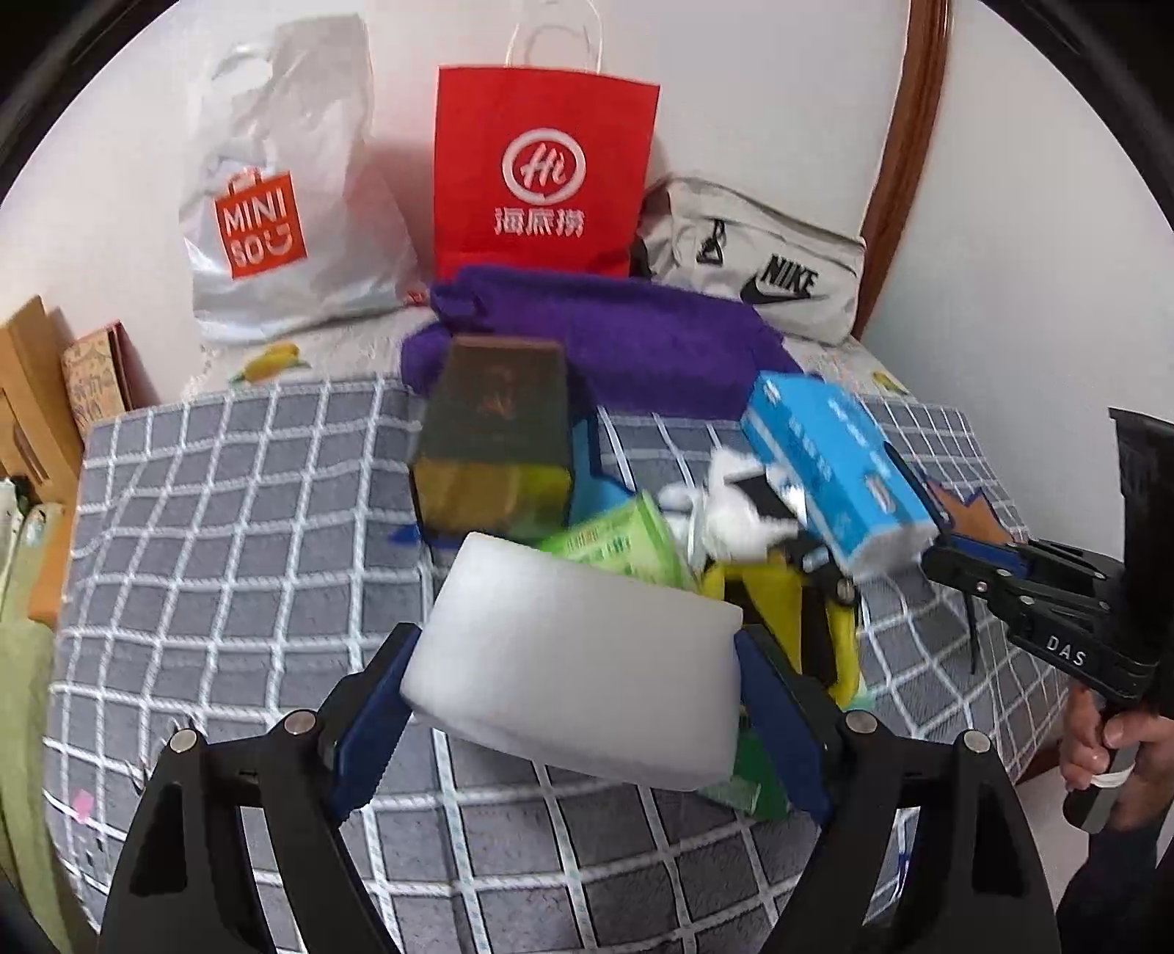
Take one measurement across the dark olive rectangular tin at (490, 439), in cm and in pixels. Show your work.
Real size ~ 7.6 cm
Edge pixels: (417, 438), (571, 441)
Apparent size = sqrt((571 - 417)**2 + (441 - 438)**2) = 154 px
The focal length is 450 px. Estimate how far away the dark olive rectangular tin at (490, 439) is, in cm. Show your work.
Depth = focal length * real size / apparent size = 450 * 7.6 / 154 = 22.2 cm
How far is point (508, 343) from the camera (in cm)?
27.4
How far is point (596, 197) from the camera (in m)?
0.404
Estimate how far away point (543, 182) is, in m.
0.381
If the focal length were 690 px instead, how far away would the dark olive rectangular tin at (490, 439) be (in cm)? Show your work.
Depth = focal length * real size / apparent size = 690 * 7.6 / 154 = 34.1 cm
